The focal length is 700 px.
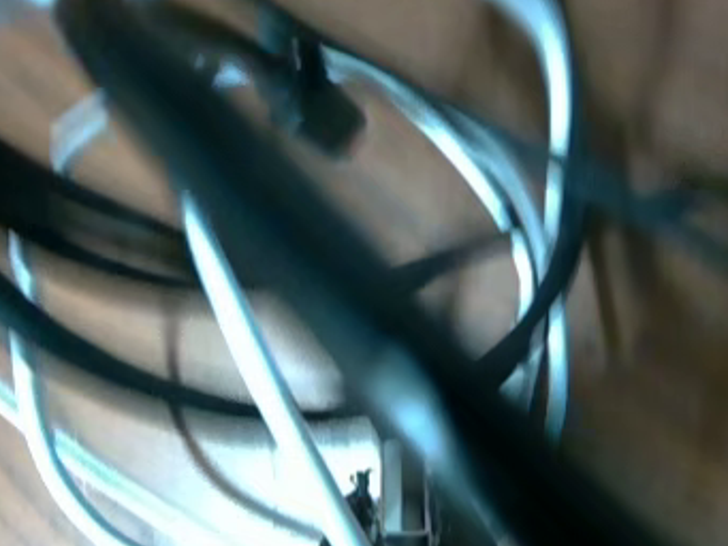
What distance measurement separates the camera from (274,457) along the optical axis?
151 mm

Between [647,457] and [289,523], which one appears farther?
[289,523]

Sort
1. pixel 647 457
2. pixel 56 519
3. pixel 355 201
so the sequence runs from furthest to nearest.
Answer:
pixel 56 519
pixel 355 201
pixel 647 457

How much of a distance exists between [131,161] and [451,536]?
12.3 centimetres

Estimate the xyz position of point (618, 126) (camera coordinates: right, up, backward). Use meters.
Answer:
(0.048, 0.028, -0.131)

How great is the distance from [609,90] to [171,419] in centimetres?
11.7

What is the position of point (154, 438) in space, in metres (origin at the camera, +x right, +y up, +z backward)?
(-0.048, -0.038, -0.160)

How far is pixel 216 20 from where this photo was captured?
0.517 ft

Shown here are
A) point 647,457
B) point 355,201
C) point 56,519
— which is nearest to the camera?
point 647,457

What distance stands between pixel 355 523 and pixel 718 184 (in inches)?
3.60

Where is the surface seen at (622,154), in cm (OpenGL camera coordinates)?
(4.9, 2.2, -13.1)

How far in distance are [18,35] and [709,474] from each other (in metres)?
0.186

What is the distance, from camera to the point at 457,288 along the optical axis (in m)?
0.139

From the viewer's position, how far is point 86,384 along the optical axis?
0.545 feet

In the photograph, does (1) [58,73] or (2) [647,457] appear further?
(1) [58,73]

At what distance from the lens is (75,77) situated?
0.563 feet

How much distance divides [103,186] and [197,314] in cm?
4.0

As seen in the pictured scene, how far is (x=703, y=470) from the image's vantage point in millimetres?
123

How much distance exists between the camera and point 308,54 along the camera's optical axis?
5.91 inches

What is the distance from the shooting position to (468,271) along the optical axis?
0.455 feet

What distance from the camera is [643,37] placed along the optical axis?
5.13 inches

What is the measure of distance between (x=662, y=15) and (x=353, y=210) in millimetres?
70
